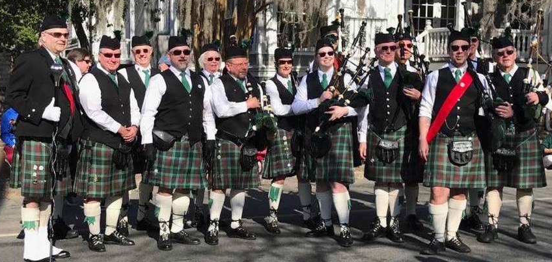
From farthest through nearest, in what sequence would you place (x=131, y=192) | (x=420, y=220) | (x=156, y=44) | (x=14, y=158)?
(x=156, y=44) > (x=131, y=192) > (x=420, y=220) > (x=14, y=158)

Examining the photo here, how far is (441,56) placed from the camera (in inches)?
720

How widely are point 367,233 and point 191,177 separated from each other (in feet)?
5.99

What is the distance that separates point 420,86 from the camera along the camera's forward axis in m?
7.15

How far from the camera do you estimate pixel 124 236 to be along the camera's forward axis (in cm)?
754

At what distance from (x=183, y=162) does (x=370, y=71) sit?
6.51 ft

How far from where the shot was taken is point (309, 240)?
740cm

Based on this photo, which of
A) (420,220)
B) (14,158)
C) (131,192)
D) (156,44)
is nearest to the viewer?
(14,158)

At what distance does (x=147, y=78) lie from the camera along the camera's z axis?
7587 mm

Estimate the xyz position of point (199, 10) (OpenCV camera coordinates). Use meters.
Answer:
(-1.40, -2.20, 13.85)

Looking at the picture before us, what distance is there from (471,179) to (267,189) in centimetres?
464

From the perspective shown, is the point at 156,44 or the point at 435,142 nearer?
the point at 435,142

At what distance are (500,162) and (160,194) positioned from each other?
318 centimetres

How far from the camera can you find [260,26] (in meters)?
17.3

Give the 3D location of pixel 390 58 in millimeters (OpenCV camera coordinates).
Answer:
(1092, -691, 7239)

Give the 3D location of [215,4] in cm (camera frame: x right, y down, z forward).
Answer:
(-111, -232, 1383)

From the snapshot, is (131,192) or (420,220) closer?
(420,220)

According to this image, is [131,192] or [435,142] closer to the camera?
[435,142]

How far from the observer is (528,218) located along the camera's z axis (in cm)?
735

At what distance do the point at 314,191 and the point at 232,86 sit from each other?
384cm

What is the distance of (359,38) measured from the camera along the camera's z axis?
812 cm

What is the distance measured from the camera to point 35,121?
628 cm

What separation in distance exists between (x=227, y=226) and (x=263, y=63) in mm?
9569
